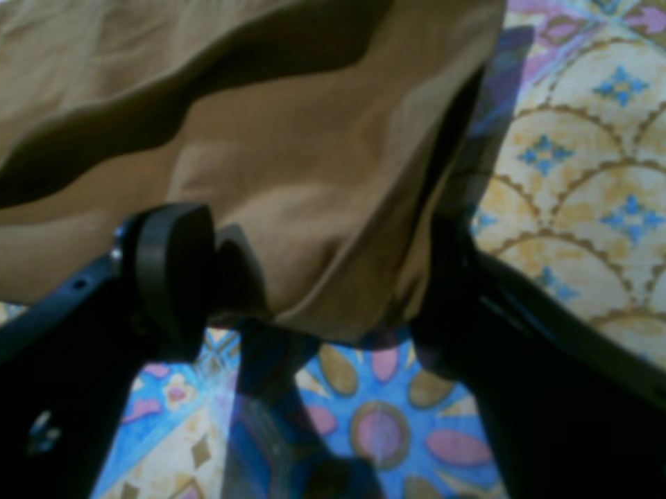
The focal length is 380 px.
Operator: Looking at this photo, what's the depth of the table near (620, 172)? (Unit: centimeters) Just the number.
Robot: 10.7
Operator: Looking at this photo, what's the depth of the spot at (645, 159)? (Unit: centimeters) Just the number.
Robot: 10.6
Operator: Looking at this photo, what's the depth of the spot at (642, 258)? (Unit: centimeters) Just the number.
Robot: 10.1
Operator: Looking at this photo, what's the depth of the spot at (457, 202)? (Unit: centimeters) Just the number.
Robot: 10.9
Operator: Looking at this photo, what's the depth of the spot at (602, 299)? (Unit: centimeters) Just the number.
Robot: 10.2
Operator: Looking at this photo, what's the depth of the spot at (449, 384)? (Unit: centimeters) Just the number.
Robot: 10.7
